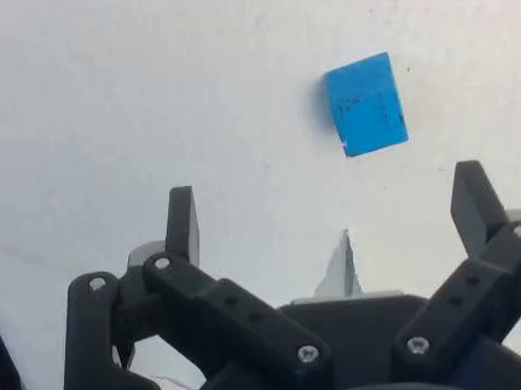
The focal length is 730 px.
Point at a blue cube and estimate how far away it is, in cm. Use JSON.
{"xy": [368, 115], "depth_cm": 54.8}
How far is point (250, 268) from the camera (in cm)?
73.2
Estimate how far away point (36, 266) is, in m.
0.735
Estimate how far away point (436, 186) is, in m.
0.656
